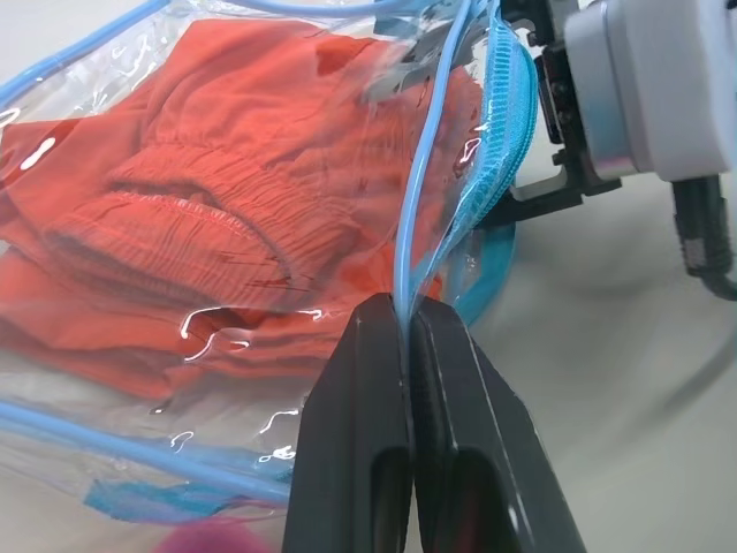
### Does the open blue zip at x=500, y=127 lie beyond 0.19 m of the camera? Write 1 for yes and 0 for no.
0

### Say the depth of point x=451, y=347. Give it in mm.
about 72 mm

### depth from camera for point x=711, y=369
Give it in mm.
about 155 mm

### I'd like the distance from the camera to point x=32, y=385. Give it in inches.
about 6.5 in

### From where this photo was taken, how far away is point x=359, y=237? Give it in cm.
about 15.1 cm

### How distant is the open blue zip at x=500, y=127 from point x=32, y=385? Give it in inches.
about 7.2 in

